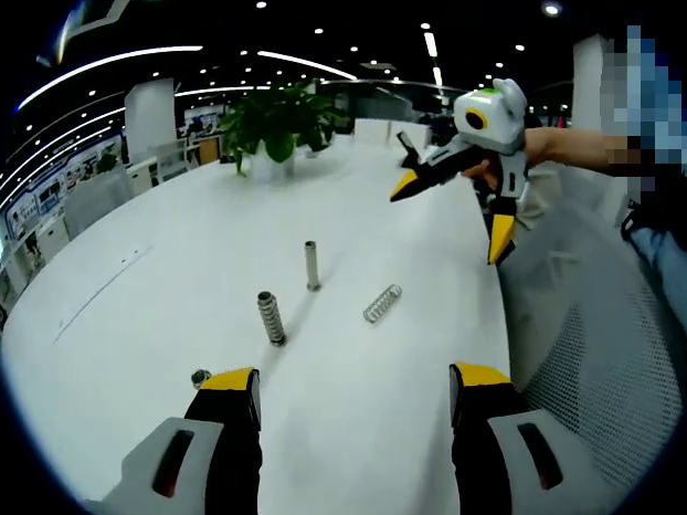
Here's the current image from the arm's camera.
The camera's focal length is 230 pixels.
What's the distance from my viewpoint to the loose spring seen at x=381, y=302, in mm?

Looks like 241 millimeters.

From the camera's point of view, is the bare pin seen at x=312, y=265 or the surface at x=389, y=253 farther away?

The surface at x=389, y=253 is the farther one.

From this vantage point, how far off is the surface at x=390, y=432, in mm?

About 138 millimeters from the camera.

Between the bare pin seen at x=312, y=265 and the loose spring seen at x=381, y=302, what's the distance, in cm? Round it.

I'd say 8 centimeters.

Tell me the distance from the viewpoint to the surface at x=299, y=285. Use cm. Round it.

28 centimeters, roughly.

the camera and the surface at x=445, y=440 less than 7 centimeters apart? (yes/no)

No

